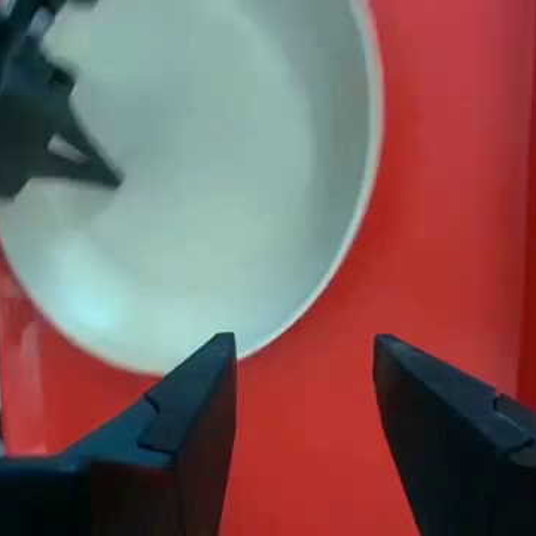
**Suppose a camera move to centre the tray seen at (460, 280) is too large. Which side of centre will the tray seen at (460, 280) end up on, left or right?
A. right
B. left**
B.

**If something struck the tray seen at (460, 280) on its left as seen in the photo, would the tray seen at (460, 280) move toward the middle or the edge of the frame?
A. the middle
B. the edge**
B.

